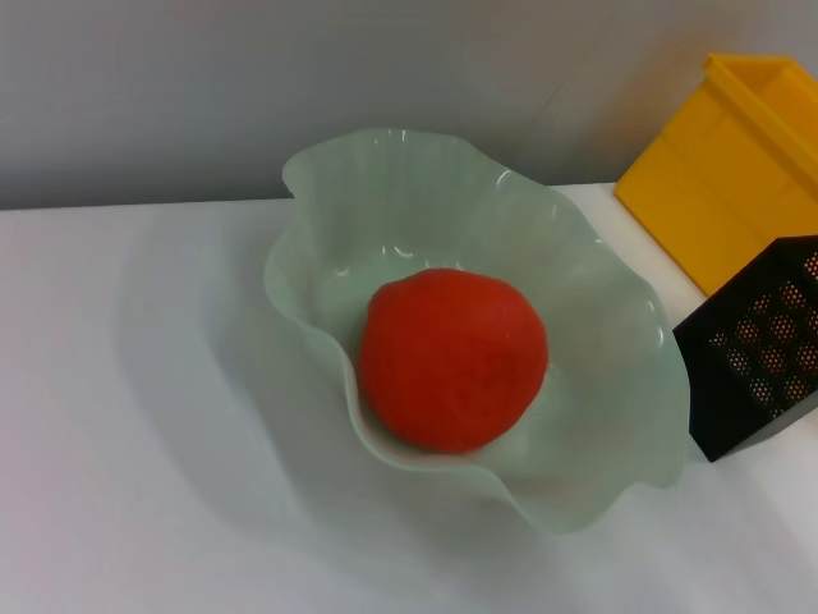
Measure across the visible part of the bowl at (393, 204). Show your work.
True span ≈ 20.5 cm
Edge pixels: (357, 132), (601, 512)
Span in the image = sqrt((601 - 357)^2 + (512 - 132)^2) = 452 px
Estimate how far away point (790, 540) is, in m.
0.429
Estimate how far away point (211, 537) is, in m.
0.278
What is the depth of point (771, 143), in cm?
49.0
